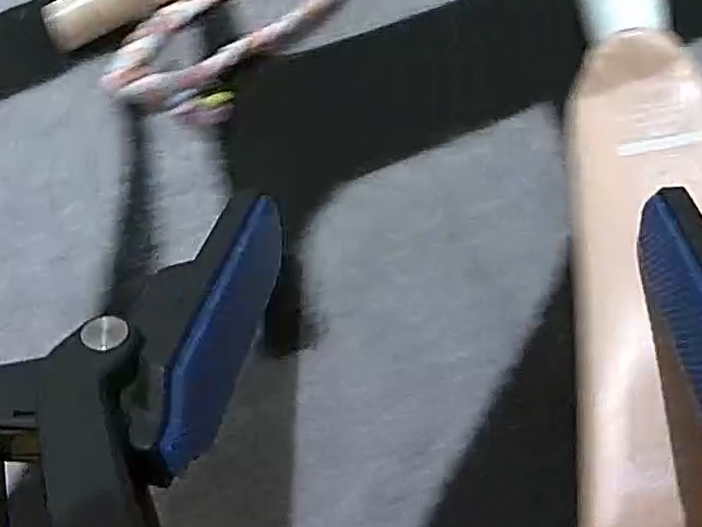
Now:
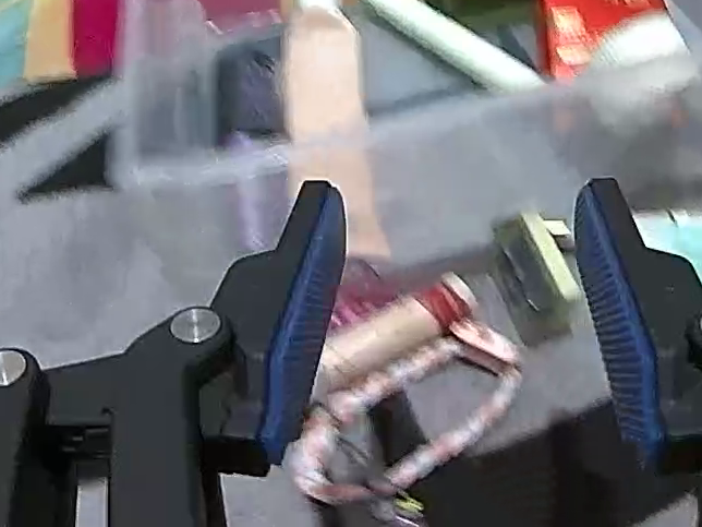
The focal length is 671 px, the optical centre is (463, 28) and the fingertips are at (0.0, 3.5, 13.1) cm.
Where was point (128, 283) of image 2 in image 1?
out of view
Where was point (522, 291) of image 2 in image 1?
out of view
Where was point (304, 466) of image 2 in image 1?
[122, 64]
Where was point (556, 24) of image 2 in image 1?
out of view
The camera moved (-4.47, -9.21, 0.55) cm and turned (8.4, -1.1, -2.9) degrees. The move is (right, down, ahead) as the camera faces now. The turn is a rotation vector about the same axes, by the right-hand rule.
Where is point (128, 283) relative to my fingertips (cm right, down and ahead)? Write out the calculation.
In image 1: out of view, so can't triangulate
Depth ≈ 19.6 cm
Right of the camera ≈ -11.4 cm
Down from the camera ≈ 8.6 cm
Offset = (right, down, depth) - fingertips = (-11.4, 8.6, 19.6) - (0.0, 3.5, 13.1) = (-11.4, 5.1, 6.5) cm
Is that point where the fingertips would close? no
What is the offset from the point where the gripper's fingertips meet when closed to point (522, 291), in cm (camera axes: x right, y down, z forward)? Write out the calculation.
In image 1: out of view, so can't triangulate
Depth ≈ 19.1 cm
Right of the camera ≈ 1.8 cm
Down from the camera ≈ 7.9 cm
Offset = (right, down, depth) - fingertips = (1.8, 7.9, 19.1) - (0.0, 3.5, 13.1) = (1.8, 4.4, 6.0) cm
Is that point where the fingertips would close? no
